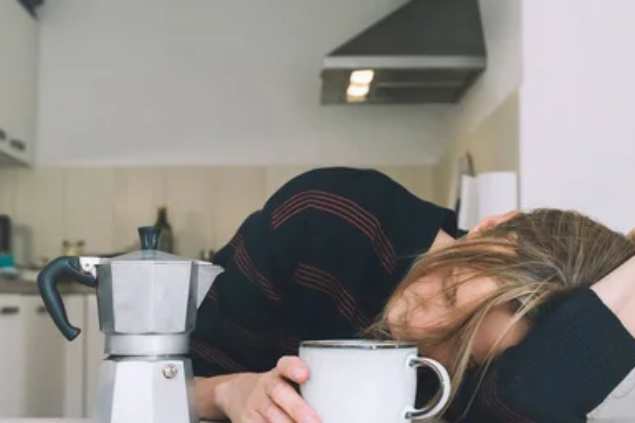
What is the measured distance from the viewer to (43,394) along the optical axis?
10.4ft

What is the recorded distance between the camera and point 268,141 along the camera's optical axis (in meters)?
3.76

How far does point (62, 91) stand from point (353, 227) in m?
2.93

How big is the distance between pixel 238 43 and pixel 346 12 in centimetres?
43

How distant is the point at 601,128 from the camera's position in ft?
6.67

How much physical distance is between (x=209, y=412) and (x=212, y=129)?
2843 mm

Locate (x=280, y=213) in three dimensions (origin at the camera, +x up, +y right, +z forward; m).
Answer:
(0.00, -0.04, 1.07)

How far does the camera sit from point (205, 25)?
3800 mm

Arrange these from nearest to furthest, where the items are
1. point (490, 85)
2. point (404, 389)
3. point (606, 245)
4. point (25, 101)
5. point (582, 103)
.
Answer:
1. point (404, 389)
2. point (606, 245)
3. point (582, 103)
4. point (490, 85)
5. point (25, 101)

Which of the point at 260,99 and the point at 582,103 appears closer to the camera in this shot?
the point at 582,103

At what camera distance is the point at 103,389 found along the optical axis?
0.84 m

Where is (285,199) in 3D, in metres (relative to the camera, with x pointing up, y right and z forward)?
(0.01, -0.04, 1.08)

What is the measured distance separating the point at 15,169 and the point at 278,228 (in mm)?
2915

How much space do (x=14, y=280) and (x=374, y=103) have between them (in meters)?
1.37

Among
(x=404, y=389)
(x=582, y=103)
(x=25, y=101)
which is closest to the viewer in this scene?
(x=404, y=389)

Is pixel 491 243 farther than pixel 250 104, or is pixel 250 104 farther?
pixel 250 104

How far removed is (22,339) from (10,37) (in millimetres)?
1074

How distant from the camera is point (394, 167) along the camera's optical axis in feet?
12.3

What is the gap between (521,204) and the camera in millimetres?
2088

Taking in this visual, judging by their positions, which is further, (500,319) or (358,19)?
(358,19)

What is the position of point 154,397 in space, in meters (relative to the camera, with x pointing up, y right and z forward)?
(-0.16, -0.14, 0.83)

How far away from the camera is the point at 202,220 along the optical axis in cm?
375

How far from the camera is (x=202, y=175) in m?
3.76
